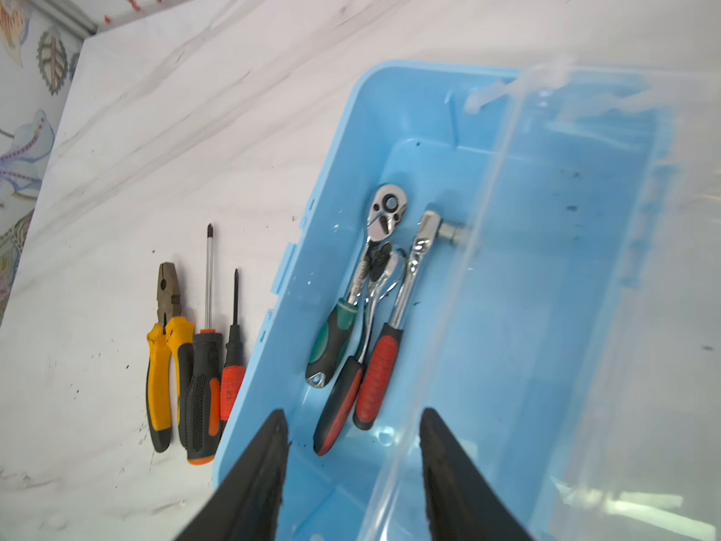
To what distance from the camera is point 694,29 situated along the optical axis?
186 millimetres

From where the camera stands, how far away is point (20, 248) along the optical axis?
19.27 inches

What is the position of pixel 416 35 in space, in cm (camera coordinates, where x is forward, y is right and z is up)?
(25.6, 4.8, 19.2)

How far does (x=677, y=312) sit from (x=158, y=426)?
0.389 metres

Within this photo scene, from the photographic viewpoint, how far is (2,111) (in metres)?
0.448

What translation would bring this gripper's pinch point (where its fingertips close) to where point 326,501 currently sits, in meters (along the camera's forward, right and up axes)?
(0.115, -0.019, -0.100)

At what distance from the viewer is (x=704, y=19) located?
0.185 m

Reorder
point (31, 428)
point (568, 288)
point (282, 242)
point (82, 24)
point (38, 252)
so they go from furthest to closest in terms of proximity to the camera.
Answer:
point (82, 24)
point (38, 252)
point (31, 428)
point (282, 242)
point (568, 288)

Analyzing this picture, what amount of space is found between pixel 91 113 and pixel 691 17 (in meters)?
0.671

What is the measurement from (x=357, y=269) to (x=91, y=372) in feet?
1.143

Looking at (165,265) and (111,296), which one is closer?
(165,265)

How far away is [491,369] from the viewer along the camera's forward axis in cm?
19.9

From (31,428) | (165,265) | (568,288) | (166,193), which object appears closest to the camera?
(568,288)

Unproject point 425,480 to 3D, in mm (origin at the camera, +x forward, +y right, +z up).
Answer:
(93, 19, -58)

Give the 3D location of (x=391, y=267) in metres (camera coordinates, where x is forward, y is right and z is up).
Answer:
(0.211, 0.021, 0.003)

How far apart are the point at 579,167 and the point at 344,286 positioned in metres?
0.175

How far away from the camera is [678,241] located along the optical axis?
176 mm

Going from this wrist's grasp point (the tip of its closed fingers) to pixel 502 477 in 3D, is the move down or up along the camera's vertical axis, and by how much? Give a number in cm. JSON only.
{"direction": "down", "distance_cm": 6.9}

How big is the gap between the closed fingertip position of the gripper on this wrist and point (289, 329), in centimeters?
11.0

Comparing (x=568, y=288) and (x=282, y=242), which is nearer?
(x=568, y=288)

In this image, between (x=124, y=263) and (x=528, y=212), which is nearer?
(x=528, y=212)

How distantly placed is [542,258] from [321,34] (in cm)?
28.4

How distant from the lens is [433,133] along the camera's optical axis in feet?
0.734

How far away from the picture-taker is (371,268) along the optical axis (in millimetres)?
225

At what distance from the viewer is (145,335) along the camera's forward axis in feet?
1.056

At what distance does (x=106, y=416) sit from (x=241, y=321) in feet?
0.654

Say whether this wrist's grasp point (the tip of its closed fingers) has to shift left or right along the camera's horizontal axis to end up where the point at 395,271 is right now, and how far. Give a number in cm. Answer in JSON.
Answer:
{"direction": "right", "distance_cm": 2.8}
